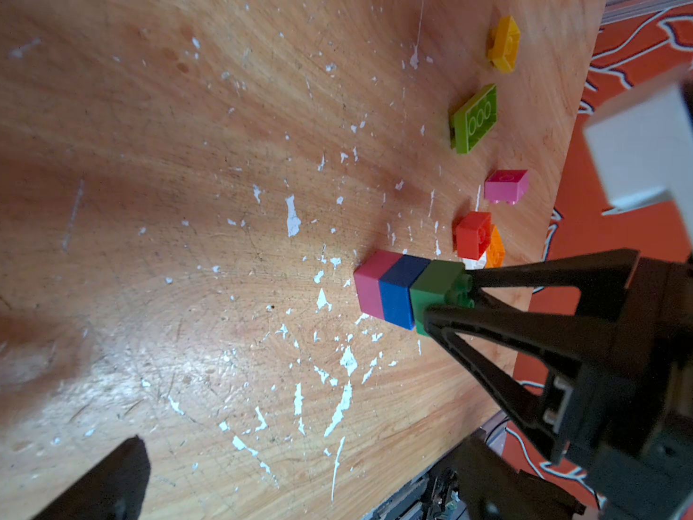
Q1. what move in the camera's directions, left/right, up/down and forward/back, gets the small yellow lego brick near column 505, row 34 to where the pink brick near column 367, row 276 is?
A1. left by 13.2 cm, down by 19.3 cm, back by 6.8 cm

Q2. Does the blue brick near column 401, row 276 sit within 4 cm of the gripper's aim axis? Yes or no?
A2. no

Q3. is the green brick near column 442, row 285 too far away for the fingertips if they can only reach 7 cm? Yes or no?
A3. yes

